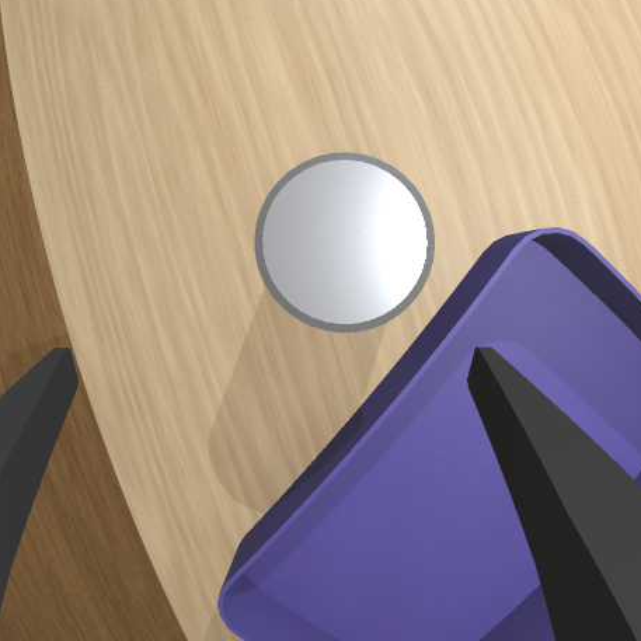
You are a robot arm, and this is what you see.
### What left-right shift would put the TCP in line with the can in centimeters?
right by 3

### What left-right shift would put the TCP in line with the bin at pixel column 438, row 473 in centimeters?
right by 10

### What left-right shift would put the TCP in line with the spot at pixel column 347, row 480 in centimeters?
right by 5

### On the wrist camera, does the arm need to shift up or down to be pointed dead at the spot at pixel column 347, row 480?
down

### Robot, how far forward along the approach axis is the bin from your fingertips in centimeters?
12

